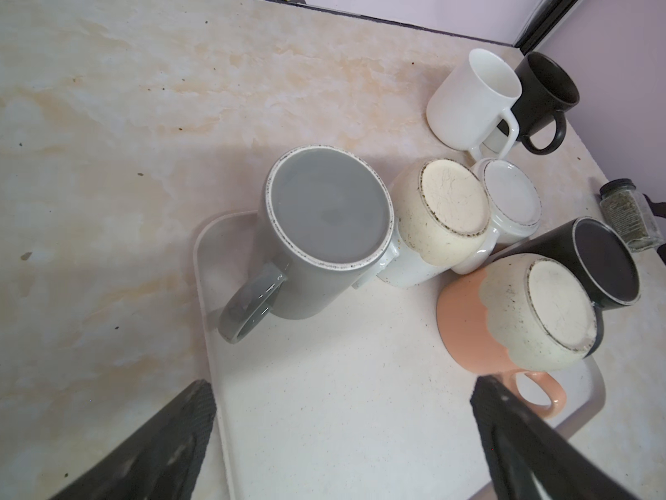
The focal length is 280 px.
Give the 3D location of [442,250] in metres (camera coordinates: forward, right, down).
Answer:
(0.207, 0.082, 0.000)

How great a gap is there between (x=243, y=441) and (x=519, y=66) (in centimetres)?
48.4

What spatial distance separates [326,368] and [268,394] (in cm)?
4.8

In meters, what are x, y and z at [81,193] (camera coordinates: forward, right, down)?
(0.225, -0.198, -0.042)

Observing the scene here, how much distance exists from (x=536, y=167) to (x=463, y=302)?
33.8 cm

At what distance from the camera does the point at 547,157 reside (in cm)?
46.3

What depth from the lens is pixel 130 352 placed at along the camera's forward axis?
200 millimetres

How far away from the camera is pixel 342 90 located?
0.36 meters

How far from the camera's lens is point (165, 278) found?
22.2cm

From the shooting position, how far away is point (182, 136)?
26.9 cm

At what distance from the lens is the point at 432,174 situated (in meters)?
0.22

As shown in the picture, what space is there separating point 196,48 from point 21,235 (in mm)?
239

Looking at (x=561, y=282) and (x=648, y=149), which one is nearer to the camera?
(x=561, y=282)

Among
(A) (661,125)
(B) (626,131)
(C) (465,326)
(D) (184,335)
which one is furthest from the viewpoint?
(B) (626,131)

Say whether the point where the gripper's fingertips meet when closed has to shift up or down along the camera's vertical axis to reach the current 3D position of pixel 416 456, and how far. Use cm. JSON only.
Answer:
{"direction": "down", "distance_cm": 10.7}

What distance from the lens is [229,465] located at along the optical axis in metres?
0.19

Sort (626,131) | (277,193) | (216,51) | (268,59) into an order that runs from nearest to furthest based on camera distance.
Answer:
1. (277,193)
2. (216,51)
3. (268,59)
4. (626,131)

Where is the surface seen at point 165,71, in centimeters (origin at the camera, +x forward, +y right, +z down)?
(28.9, -17.4, -17.5)

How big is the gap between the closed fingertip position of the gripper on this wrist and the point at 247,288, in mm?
79

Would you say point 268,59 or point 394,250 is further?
point 268,59

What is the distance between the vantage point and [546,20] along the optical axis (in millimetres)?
578

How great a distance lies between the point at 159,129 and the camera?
264 mm

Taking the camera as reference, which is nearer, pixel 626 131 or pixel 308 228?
pixel 308 228

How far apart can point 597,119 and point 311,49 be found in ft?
1.98

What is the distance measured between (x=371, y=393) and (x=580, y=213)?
44.8 cm

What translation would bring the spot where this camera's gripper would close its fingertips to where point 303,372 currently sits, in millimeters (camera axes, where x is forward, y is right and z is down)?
(130, -25, 43)

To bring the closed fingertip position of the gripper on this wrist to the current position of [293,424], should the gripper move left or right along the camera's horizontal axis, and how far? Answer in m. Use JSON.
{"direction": "left", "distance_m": 0.031}
